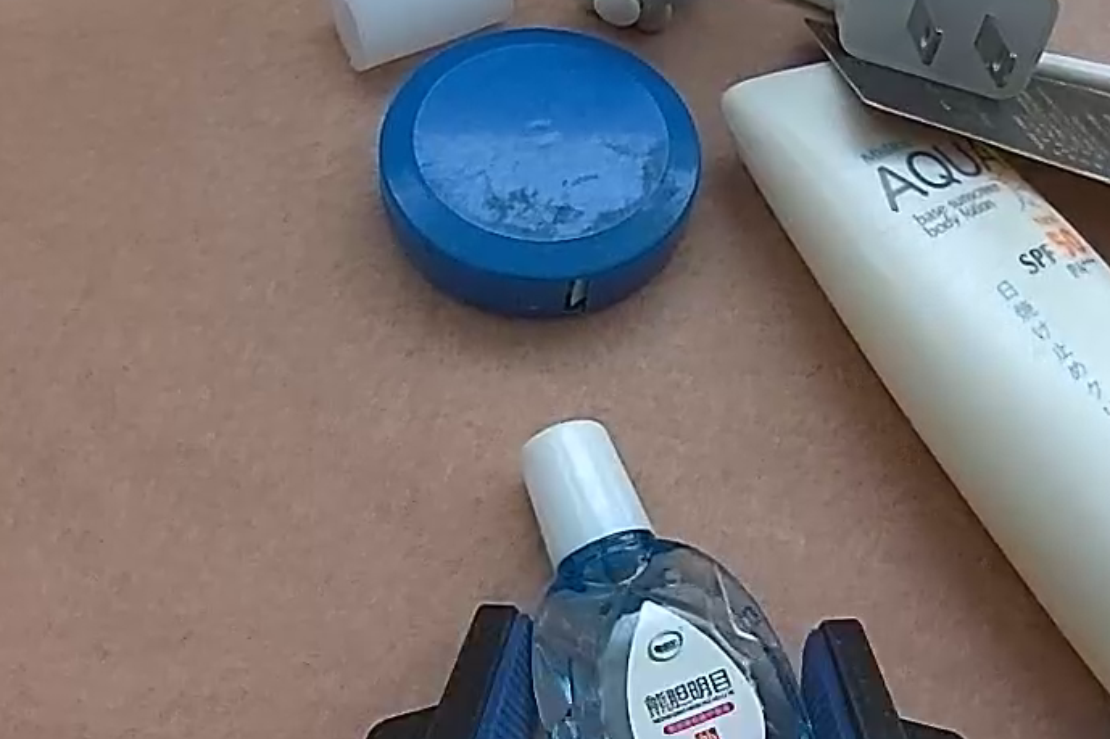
If I want a cropped picture showing the blue round compact without the white sunscreen tube, should I cut from the left or right side?
=> right
Measured horizontally, which is nearer the left border of the photo: the white sunscreen tube or the blue round compact?
=> the blue round compact
Rejecting the object shown higher in the frame, which of the white sunscreen tube or the small blue eye-drop bottle at (667, 686) would be chosen?
=> the small blue eye-drop bottle
